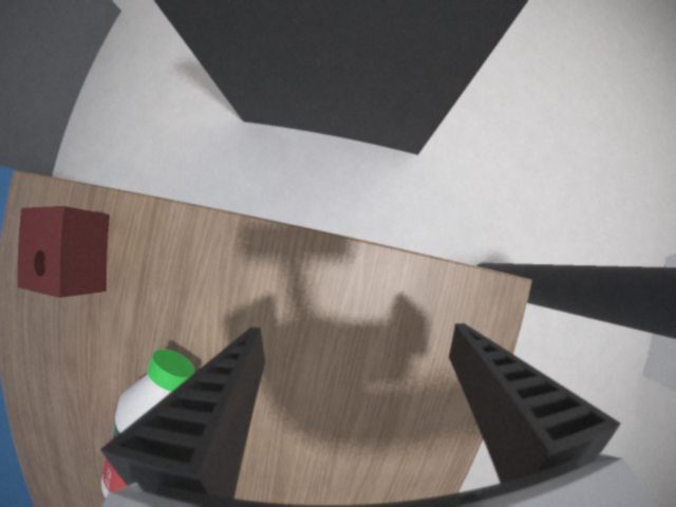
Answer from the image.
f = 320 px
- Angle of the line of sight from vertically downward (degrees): 1 deg
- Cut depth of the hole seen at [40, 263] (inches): 0.4 in
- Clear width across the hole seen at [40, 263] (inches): 0.7 in
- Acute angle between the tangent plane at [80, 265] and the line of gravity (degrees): 0 deg
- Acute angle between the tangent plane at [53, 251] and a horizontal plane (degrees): 0 deg
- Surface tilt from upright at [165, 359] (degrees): 0 deg
